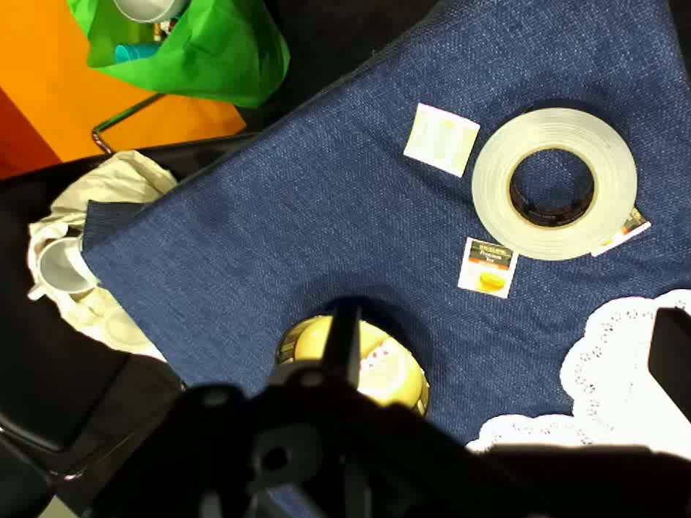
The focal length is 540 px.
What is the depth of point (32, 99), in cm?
148.9
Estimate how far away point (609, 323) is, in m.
0.591
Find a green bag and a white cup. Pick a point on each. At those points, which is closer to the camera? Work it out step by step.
Green bag: at (237, 66), depth ~ 116.3 cm
White cup: at (68, 267), depth ~ 85.9 cm
Compare the depths: 85.9 < 116.3
Closer to the camera: white cup
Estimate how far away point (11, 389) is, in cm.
85.3
